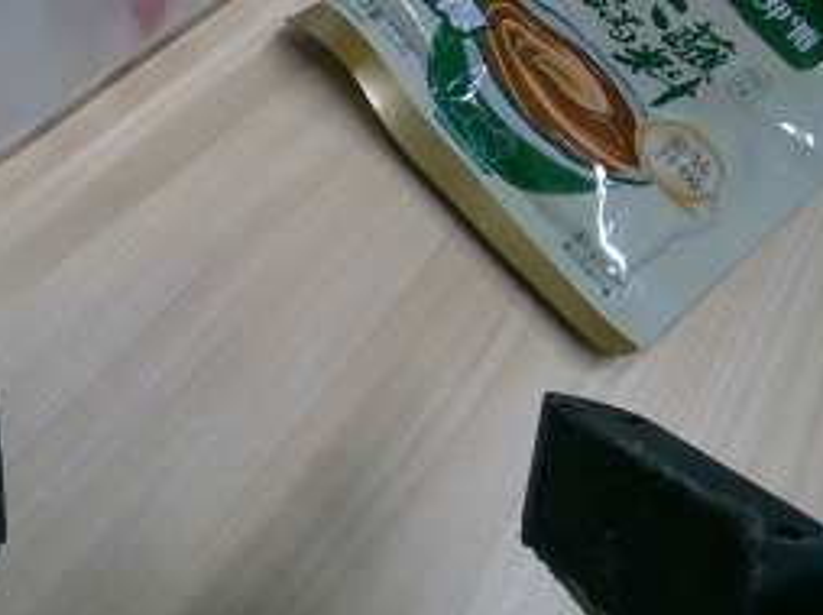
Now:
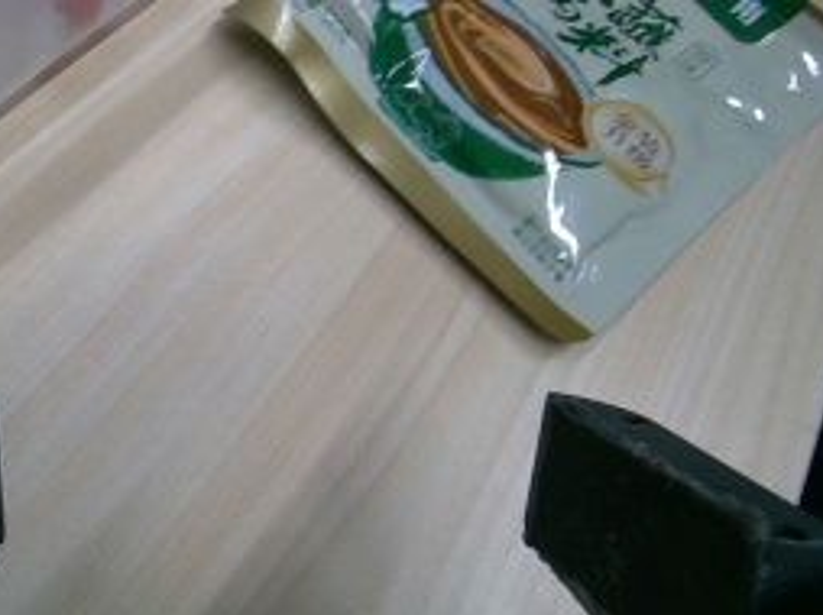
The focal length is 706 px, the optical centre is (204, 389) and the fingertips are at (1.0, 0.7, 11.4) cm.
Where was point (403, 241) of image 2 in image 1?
[454, 249]
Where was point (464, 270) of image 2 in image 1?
[514, 280]
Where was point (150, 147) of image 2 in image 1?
[213, 149]
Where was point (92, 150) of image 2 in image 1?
[157, 150]
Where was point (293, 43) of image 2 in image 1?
[354, 54]
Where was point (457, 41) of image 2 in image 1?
[515, 58]
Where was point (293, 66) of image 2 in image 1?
[354, 76]
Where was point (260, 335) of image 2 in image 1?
[315, 334]
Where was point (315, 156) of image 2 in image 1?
[372, 164]
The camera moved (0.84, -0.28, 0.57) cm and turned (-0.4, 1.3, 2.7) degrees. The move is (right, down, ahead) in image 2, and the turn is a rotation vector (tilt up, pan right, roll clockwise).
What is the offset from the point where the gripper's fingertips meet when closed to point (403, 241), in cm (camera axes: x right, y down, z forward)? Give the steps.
Match in image 1: (454, 249)
Lens distortion: small
With the camera's turn undone = (454, 249) rotated by (0.4, -1.3, -2.7) degrees = (430, 234)
Shift in x = 430 − 403 = 27 px
Pixels from centre = 430 − 204 = 226 px
Depth = (focal length × move right − pixels from centre × move ahead) ÷ shift = (706 × 0.84 − 226 × 0.57) ÷ 27 = (593.04 − 128.82) ÷ 27 = 464.22 ÷ 27 = 17.2 cm
Right of the camera = (x − centre x) × depth ÷ focal length = (403 − 204) × 17.2 ÷ 706 = 4.8 cm
Down from the camera = (y − centre y) × depth ÷ focal length = (241 − 389) × 17.2 ÷ 706 = -3.6 cm
From the fingertips = (right, down, depth) − fingertips = (4.8, -3.6, 17.2) − (1.0, 0.7, 11.4) = (3.8, -4.3, 5.8) cm
If I closed now, would that point be between the fingertips? no
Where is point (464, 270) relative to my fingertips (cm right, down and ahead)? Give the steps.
Match in image 1: (514, 280)
Lens distortion: small
With the camera's turn undone = (514, 280) rotated by (0.4, -1.3, -2.7) degrees = (490, 262)
Shift in x = 490 − 464 = 26 px
Pixels from centre = 490 − 204 = 286 px
Depth = (focal length × move right − pixels from centre × move ahead) ÷ shift = (706 × 0.84 − 286 × 0.57) ÷ 26 = (593.04 − 163.02) ÷ 26 = 430.02 ÷ 26 = 16.5 cm
Right of the camera = (x − centre x) × depth ÷ focal length = (464 − 204) × 16.5 ÷ 706 = 6.1 cm
Down from the camera = (y − centre y) × depth ÷ focal length = (270 − 389) × 16.5 ÷ 706 = -2.8 cm
From the fingertips = (right, down, depth) − fingertips = (6.1, -2.8, 16.5) − (1.0, 0.7, 11.4) = (5.1, -3.5, 5.1) cm
If I closed now, would that point be between the fingertips? no
